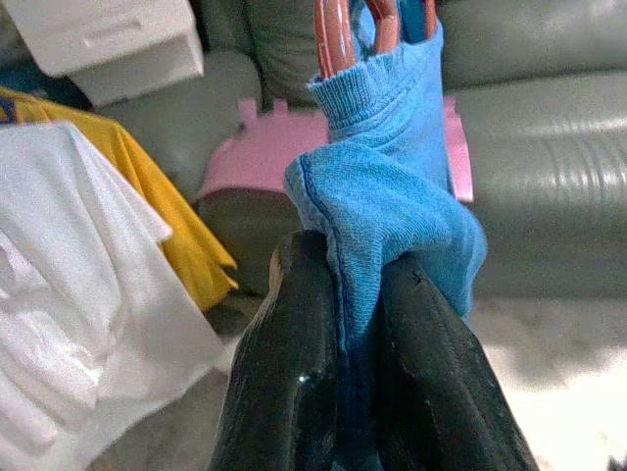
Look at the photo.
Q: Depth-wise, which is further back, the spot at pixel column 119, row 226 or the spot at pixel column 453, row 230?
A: The spot at pixel column 119, row 226
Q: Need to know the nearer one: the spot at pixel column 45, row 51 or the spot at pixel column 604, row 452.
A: The spot at pixel column 604, row 452
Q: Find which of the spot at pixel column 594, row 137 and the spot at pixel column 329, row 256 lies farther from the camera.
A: The spot at pixel column 594, row 137
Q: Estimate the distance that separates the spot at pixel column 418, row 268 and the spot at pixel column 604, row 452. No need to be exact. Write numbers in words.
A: Ninety-nine centimetres
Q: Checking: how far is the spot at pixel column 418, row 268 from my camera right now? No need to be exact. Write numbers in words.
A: Eight centimetres
